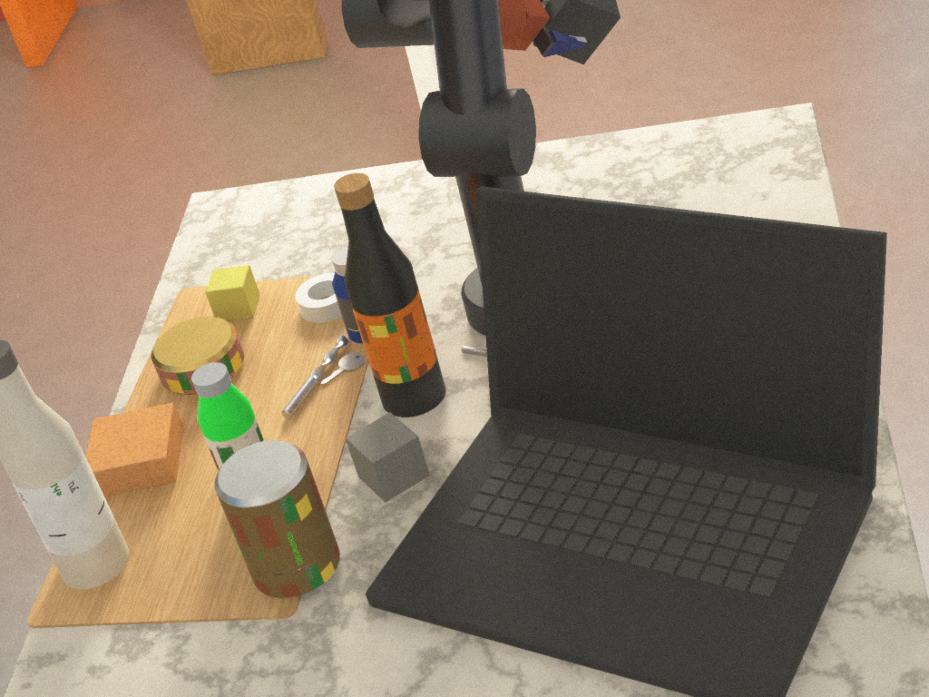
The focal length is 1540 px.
Checking: how far is the cube at <233, 293> from the block at <387, 456>? I need it in cm. Roughly is fine. Answer in a sentence. -> The cube at <233, 293> and the block at <387, 456> are 34 cm apart.
Which of the cube at <233, 293> or the block at <387, 456> is the shorter distance from the camera? Answer in a sentence. -> When the cube at <233, 293> and the block at <387, 456> are compared by distance to the camera, the closer is the block.
Measure the straight-line distance from the point at <112, 484> to the point at <894, 414>. I need it in cm. Roughly is fine. Answer in a sentence. -> The direct distance between the point at <112, 484> and the point at <894, 414> works out to 160 cm.
